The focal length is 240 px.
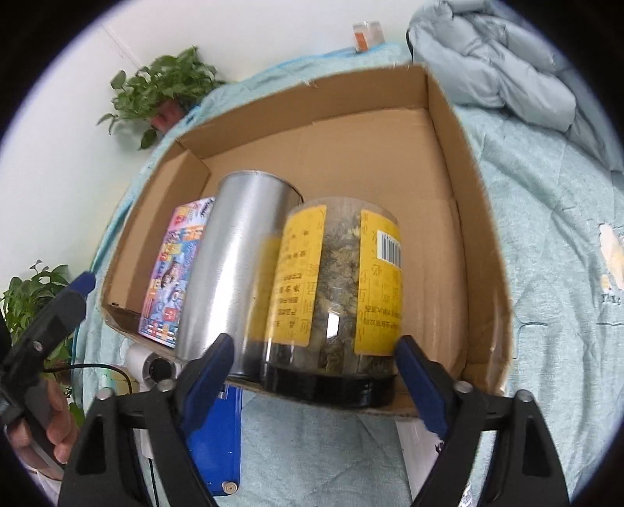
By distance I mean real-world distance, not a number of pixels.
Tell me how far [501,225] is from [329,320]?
0.571ft

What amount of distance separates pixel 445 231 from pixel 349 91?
230 millimetres

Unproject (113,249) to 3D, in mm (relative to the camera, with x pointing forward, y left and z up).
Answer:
(407, 459, 44)

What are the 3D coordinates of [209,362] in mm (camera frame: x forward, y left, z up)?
(82, 41, -37)

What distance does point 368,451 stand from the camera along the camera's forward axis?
138 mm

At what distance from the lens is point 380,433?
0.141 m

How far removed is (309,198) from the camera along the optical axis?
0.254 m

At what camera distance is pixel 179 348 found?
0.473 ft

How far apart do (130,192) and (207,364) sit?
0.645 metres

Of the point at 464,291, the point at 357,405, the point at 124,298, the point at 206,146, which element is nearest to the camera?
the point at 357,405

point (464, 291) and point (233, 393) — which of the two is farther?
point (233, 393)

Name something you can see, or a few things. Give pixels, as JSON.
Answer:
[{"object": "clear jar", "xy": [339, 280]}]

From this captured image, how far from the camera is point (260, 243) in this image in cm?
15.8

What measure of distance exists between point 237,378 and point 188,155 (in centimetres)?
34.5

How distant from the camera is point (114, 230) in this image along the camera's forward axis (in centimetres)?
43.5

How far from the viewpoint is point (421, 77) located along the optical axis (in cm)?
20.9

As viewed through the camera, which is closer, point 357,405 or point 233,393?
point 357,405

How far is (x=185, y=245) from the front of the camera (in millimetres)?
257
